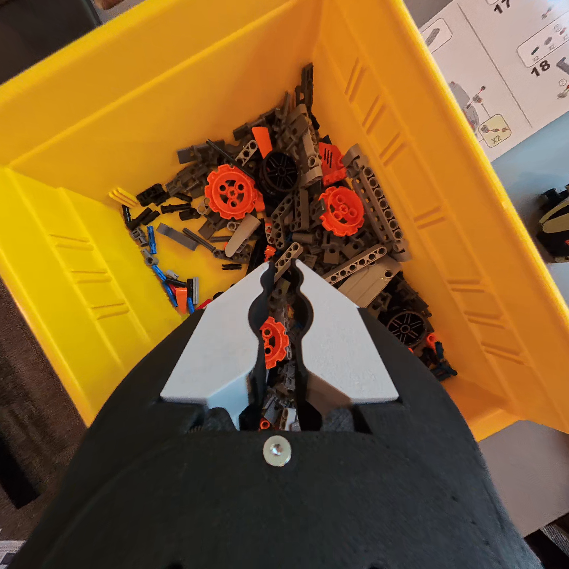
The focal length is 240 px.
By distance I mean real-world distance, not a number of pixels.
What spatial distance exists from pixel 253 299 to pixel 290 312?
10.9cm

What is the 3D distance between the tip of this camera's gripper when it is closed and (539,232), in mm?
228

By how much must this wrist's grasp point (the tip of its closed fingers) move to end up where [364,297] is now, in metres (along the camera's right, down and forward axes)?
(0.060, 0.024, 0.025)

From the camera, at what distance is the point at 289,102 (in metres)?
0.178

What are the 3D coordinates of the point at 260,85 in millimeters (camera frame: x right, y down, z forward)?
(-17, -135, 162)

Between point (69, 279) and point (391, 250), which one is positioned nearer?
point (69, 279)

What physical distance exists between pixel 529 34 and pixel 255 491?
33.3 centimetres

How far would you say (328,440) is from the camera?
0.052 metres

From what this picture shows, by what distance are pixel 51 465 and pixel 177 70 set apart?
1440mm

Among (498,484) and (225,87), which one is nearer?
(225,87)

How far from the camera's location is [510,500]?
21.1 centimetres

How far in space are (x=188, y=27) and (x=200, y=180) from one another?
94 mm

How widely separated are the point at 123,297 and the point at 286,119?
17.5cm

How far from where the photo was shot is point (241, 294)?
0.104 meters

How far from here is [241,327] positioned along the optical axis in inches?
3.41

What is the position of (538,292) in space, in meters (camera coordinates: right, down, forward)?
(0.117, 0.004, 0.110)

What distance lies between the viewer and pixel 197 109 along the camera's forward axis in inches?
6.14

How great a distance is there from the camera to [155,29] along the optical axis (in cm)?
11.1

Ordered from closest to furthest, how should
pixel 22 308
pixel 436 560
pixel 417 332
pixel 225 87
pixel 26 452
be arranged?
1. pixel 436 560
2. pixel 22 308
3. pixel 225 87
4. pixel 417 332
5. pixel 26 452

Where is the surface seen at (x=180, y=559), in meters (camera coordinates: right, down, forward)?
(-0.016, 0.043, 0.038)

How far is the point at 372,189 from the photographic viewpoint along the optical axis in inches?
6.54

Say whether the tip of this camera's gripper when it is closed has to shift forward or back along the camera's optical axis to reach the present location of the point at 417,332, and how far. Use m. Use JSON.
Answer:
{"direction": "forward", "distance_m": 0.026}

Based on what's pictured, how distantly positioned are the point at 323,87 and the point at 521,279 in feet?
0.563

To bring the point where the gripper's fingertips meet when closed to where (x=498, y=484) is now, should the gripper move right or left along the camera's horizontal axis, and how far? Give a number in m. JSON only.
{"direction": "right", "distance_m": 0.190}

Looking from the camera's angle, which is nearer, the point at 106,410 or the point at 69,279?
the point at 106,410

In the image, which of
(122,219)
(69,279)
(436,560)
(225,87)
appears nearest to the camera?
(436,560)

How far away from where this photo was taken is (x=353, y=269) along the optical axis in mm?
182
